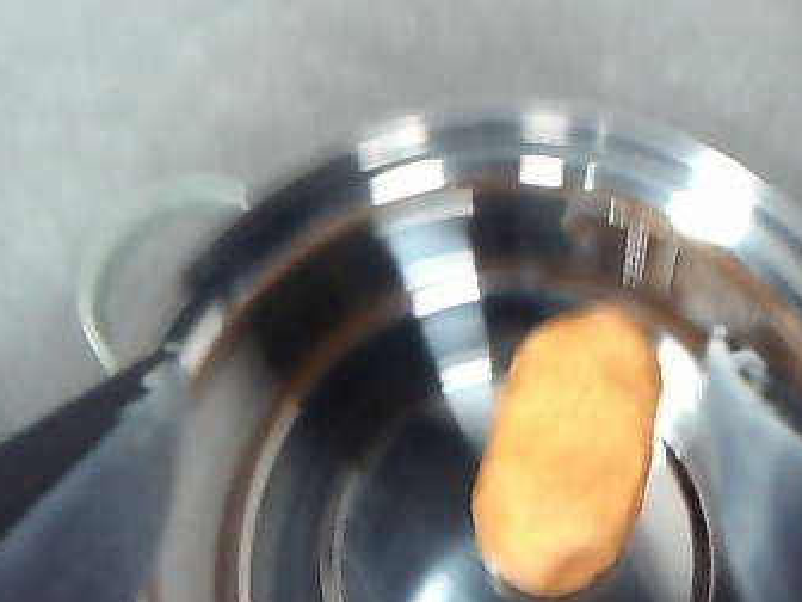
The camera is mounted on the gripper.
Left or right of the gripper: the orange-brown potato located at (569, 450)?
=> The orange-brown potato located at (569, 450)? right.
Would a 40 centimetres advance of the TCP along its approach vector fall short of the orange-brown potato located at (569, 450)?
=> no
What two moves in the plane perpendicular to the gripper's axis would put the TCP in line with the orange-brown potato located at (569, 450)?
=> Move the gripper 3.2 centimetres to the right and 12.2 centimetres down.
